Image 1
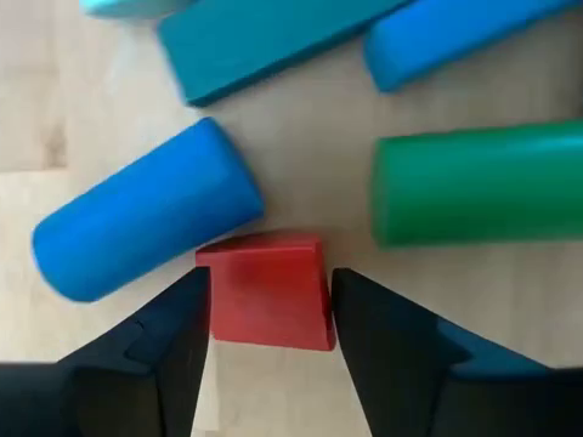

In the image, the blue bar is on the right.
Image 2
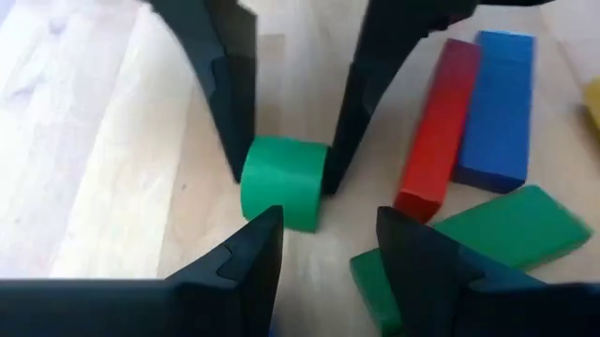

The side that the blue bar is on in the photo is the right.
